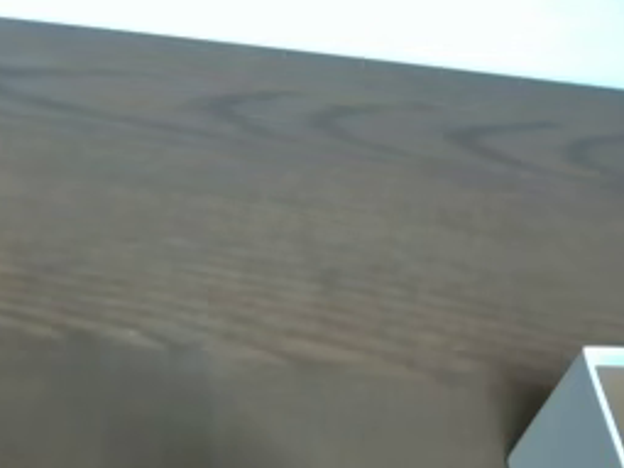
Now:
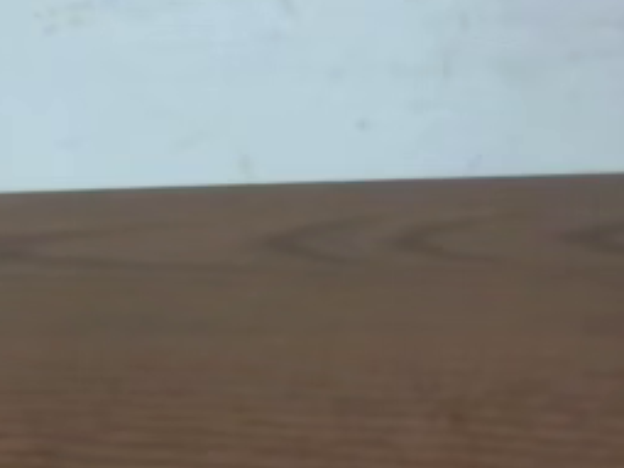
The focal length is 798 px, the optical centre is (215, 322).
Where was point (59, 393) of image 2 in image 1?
[34, 228]
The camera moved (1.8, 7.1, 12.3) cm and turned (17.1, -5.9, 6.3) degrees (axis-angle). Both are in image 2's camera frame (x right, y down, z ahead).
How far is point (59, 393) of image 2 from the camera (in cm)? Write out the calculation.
Match in image 1: (34, 228)
Lens distortion: small
Corrected for the turn = (34, 228) rotated by (-17.1, 5.9, -6.3) degrees = (121, 483)
Disparity in y = 483 - 393 = 90 px
Pixels from centre = 483 - 322 = 161 px
Depth = (focal length × move down - pixels from centre × move ahead) / disparity = (798 × 7.1 - 161 × 12.3) / 90 = (5665.8 - 1980.3) / 90 = 3685.5 / 90 = 41.0 cm
